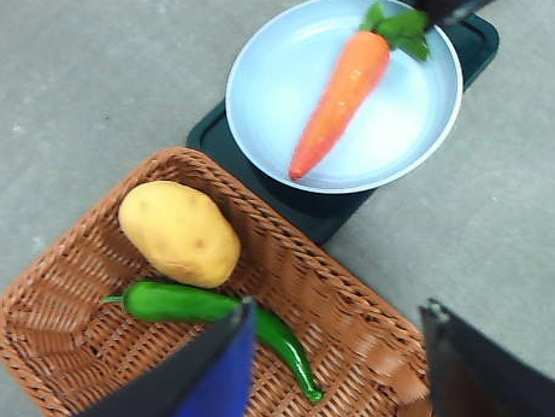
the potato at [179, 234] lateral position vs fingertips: left by 11.0 centimeters
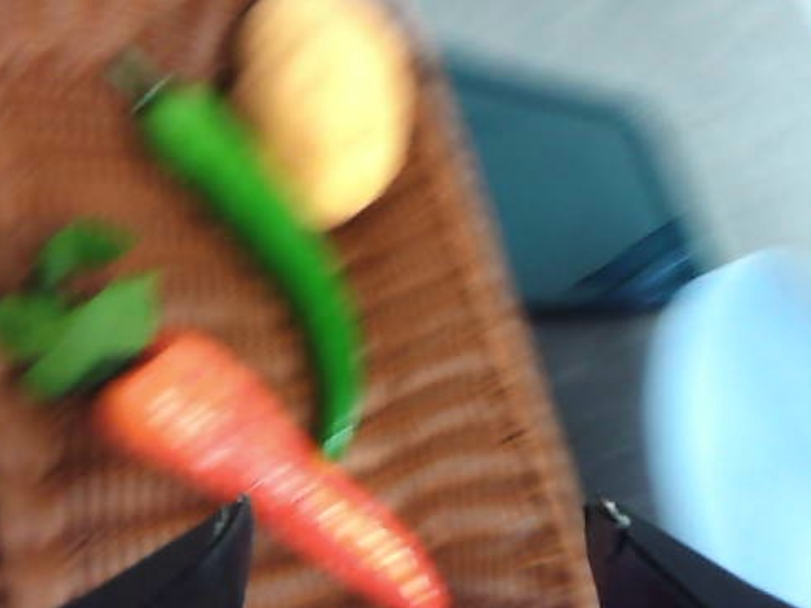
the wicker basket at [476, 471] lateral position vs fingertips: right by 2.2 centimeters
